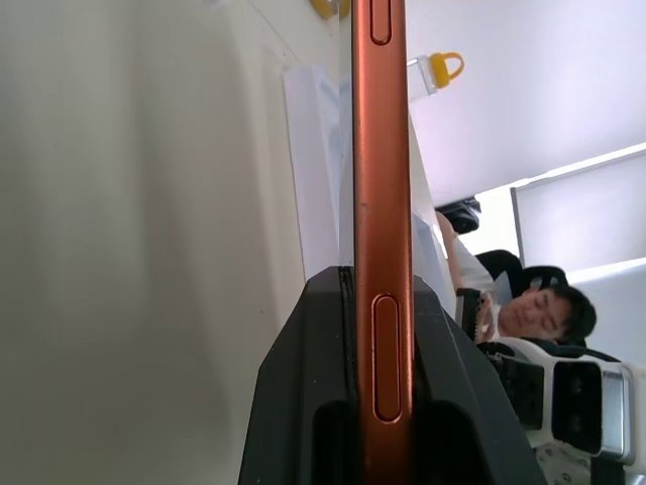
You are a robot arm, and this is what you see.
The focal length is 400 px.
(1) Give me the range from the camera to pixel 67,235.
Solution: 3.6 inches
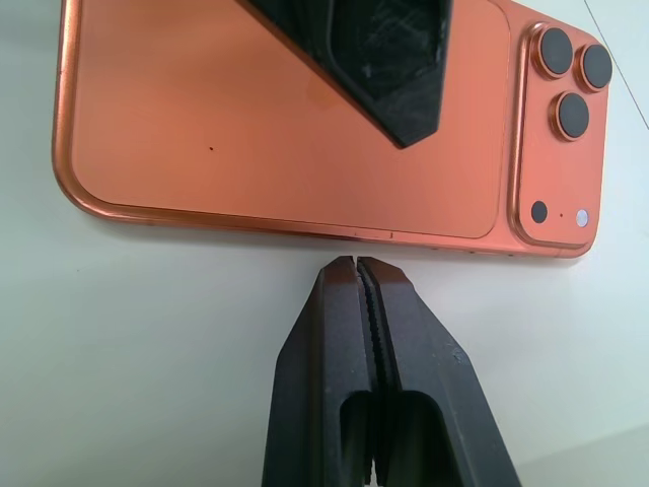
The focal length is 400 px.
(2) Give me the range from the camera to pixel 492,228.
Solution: 4.6 inches
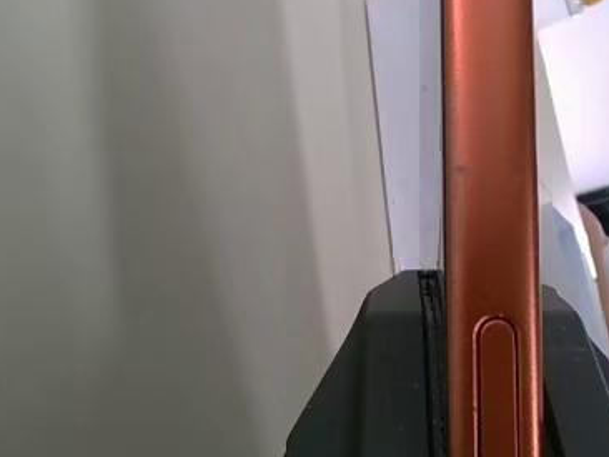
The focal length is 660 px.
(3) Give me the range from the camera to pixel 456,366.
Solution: 2.4 inches
